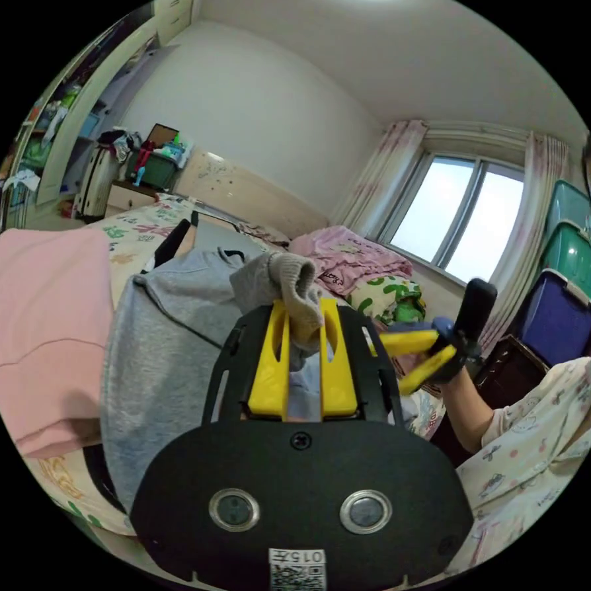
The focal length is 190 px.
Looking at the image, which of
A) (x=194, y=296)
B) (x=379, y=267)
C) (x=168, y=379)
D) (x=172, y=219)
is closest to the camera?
(x=168, y=379)

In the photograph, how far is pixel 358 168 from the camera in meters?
2.455

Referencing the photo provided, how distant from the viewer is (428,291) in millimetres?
1513

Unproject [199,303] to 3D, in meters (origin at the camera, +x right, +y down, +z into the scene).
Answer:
(-0.217, 0.018, 0.389)

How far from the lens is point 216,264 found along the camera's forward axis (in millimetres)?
633

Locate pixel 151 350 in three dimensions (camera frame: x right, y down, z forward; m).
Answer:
(-0.214, 0.081, 0.222)

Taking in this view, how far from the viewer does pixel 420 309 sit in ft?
4.617

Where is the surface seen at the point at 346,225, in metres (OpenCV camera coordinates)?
(0.682, -0.938, 2.337)

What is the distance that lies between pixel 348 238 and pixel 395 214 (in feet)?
3.676

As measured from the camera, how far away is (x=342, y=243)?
1639mm

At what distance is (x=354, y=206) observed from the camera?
2.278m

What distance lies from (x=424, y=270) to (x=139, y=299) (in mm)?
2094

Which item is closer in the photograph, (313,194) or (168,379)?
(168,379)

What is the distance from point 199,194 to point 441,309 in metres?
2.906

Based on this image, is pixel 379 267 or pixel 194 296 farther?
pixel 379 267

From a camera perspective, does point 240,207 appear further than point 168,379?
Yes

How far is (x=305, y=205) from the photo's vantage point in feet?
8.206

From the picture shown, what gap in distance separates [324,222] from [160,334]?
2822 mm

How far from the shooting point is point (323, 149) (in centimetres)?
217.1

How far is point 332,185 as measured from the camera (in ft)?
8.134

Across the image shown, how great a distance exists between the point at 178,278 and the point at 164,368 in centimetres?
27.5

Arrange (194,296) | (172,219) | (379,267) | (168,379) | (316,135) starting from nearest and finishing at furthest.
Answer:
1. (168,379)
2. (194,296)
3. (172,219)
4. (379,267)
5. (316,135)

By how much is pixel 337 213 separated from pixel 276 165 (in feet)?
3.654
